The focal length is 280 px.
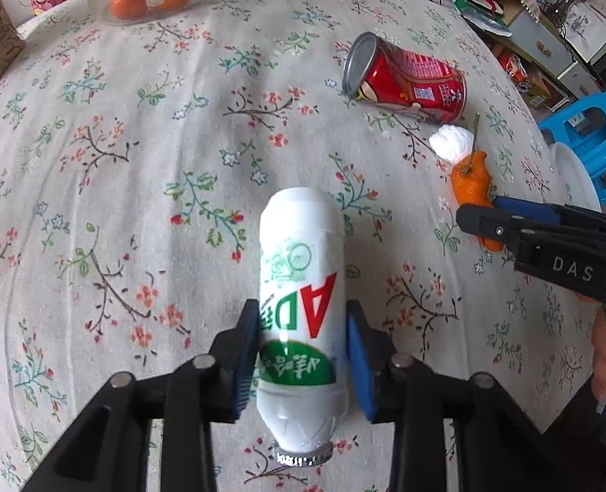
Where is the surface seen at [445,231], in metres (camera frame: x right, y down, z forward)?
(0.092, -0.009, 0.166)

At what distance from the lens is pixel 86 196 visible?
12.0 centimetres

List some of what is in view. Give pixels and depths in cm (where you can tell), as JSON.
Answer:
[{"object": "blue stool", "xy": [586, 134]}, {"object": "white plastic bottle", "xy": [298, 317], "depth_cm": 9.9}, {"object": "can", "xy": [403, 79], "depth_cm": 15.7}]

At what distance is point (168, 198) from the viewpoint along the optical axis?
130 millimetres

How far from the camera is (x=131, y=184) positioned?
127 mm

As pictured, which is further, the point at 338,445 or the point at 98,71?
the point at 98,71

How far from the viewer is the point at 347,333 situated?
10.7 centimetres

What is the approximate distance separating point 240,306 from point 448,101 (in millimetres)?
183

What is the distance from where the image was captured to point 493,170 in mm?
196

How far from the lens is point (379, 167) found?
167 millimetres

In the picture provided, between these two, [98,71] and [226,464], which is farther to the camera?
[98,71]

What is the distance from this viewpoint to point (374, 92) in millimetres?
156

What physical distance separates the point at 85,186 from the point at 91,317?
0.239 ft

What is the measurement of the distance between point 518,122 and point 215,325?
36.5cm

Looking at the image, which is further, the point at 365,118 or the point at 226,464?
the point at 365,118

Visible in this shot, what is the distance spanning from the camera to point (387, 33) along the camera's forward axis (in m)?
0.218

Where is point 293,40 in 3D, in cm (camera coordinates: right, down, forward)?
(-0.8, -16.6, 18.3)

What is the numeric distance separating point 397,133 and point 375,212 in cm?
6.8
